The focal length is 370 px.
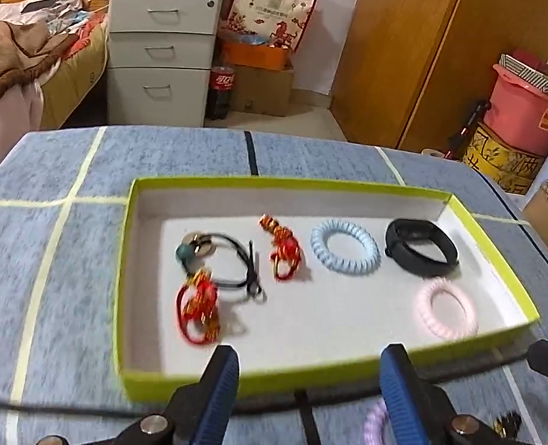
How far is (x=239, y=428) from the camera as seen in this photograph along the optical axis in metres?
0.158

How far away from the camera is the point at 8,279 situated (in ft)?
0.631

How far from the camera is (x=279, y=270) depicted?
0.796 feet

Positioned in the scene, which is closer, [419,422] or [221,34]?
[419,422]

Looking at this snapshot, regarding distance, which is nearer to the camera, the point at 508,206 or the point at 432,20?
the point at 508,206

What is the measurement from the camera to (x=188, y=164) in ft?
1.051

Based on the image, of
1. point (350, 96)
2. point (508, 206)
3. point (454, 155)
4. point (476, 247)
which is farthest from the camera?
point (350, 96)

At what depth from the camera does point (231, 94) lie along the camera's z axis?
1.528 meters

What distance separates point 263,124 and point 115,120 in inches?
24.69

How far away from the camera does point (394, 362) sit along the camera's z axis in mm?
99

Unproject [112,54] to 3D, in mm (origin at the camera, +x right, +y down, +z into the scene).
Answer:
(-572, -597, 1103)

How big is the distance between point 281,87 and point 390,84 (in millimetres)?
553

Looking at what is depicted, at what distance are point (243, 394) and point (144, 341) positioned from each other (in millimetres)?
62

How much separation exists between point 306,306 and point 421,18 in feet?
3.614

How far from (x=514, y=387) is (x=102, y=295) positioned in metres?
0.282

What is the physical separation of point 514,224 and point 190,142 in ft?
1.218

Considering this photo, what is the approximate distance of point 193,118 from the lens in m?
1.351

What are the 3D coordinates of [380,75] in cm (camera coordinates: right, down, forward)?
(37.8, -55.0, 123.2)

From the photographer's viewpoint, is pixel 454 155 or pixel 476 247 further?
pixel 454 155

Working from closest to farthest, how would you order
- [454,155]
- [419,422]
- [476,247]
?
[419,422], [476,247], [454,155]

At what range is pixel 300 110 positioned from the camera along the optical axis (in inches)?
69.26

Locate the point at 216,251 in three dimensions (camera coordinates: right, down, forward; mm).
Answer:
(-39, 19, 247)

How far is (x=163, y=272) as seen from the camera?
22.5cm
